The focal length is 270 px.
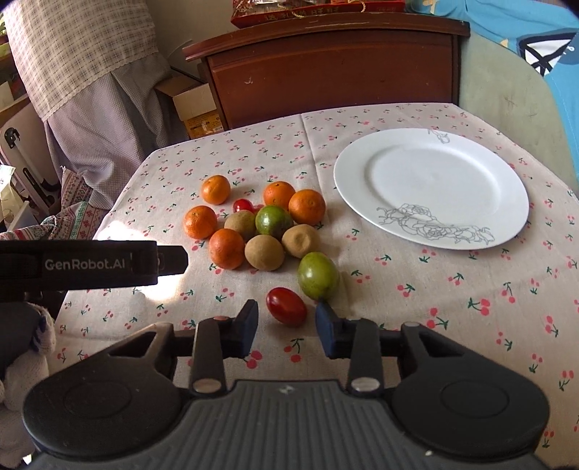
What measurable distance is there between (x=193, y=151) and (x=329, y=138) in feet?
0.711

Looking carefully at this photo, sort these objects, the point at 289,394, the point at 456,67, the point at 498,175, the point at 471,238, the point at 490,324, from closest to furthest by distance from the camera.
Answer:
the point at 289,394 → the point at 490,324 → the point at 471,238 → the point at 498,175 → the point at 456,67

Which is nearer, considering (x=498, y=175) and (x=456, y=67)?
(x=498, y=175)

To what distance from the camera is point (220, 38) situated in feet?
1.074

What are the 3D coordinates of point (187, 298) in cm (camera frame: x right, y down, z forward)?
(-7.8, 4.3, 20.1)

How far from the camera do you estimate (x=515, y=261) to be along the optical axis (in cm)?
15.6

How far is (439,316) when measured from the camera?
0.147 meters

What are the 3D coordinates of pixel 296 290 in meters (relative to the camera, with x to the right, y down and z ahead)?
(0.007, 0.033, 0.188)

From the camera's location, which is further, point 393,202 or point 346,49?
point 346,49

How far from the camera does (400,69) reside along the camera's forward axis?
0.359 metres

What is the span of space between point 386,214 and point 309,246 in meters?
0.070

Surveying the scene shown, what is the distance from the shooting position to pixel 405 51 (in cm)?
33.1

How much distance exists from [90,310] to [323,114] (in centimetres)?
41.3

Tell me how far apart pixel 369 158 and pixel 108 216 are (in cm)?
34.5

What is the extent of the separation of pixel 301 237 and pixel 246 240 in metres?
0.054

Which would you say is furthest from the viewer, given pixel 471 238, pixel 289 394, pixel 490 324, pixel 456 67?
pixel 456 67

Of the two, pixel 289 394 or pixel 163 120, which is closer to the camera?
pixel 289 394

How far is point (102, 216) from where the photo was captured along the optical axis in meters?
0.495

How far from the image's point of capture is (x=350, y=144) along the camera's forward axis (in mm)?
288

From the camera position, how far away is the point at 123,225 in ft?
0.971

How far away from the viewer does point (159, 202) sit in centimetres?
31.2

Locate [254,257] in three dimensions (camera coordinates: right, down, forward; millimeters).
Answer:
(-23, 10, 195)

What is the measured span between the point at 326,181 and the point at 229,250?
0.128 meters
